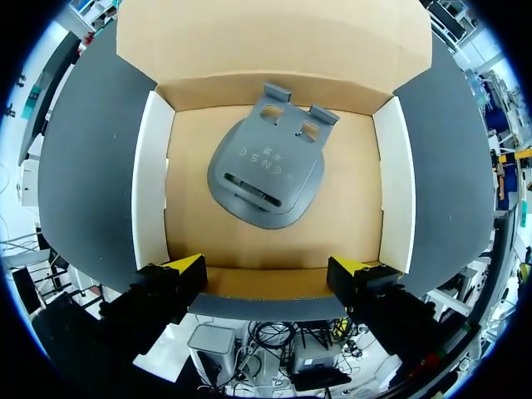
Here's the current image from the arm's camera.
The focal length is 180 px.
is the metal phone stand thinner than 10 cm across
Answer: Yep.
